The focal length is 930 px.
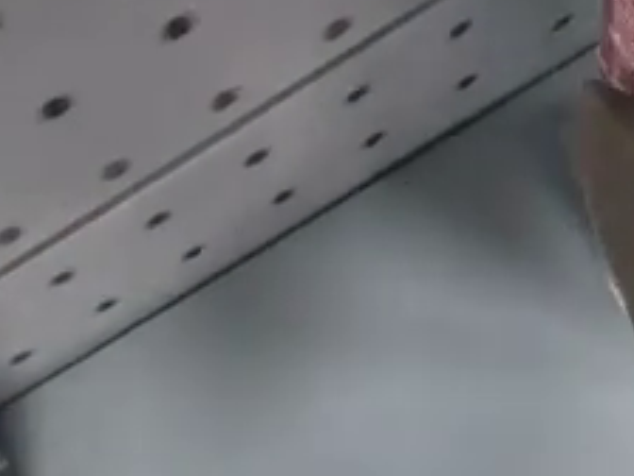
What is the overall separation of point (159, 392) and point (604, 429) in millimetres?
97

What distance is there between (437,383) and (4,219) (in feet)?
0.336

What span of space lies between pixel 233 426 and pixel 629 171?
12.8 centimetres

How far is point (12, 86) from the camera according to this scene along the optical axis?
0.144 metres

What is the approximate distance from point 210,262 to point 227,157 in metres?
0.041

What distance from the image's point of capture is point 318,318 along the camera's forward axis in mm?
227

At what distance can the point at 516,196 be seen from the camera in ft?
0.755

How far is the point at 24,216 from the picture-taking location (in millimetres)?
173

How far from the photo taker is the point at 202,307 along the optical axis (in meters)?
0.233

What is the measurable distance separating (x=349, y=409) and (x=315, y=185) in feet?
0.167

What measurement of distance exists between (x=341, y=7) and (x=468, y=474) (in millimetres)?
102

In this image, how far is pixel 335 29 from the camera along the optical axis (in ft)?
0.577

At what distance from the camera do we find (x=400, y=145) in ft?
0.747

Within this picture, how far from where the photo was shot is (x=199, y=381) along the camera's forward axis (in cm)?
22.7

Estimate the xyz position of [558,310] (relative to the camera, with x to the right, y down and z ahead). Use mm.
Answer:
(51, 15, 220)

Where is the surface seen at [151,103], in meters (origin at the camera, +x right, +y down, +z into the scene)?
(-0.029, -0.024, 0.165)

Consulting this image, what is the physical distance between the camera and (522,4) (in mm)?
202

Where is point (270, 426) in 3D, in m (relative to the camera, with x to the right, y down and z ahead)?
(-0.011, 0.043, 0.220)
